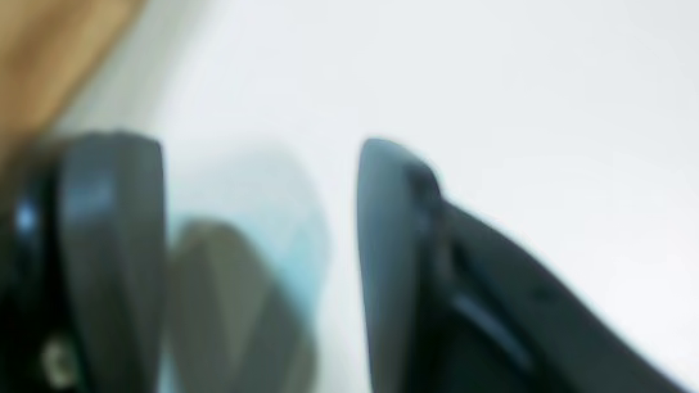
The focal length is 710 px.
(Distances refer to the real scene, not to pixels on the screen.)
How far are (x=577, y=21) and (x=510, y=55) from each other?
0.014m

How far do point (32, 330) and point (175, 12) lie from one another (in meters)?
0.067

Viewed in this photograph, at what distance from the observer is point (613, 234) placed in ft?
0.442

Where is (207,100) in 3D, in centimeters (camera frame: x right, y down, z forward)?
(-2.6, -1.7, 12.4)

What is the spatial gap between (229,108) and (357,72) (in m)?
0.024

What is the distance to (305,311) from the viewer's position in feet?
0.405

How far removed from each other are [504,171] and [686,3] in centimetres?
4.7

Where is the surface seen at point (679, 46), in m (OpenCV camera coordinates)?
(0.060, -0.027, 0.140)

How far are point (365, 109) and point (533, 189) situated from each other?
3.4cm

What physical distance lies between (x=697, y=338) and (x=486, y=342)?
75mm

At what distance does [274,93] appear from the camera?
0.126m

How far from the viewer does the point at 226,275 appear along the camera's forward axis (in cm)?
12.2

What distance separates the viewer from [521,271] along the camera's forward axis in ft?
0.276

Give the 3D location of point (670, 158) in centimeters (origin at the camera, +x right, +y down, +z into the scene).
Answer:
(5.8, -0.7, 13.8)

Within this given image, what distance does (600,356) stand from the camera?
0.234 ft

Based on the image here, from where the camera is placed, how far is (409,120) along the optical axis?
0.426 ft

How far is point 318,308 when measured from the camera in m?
0.124

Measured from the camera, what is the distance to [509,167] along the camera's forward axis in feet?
0.434
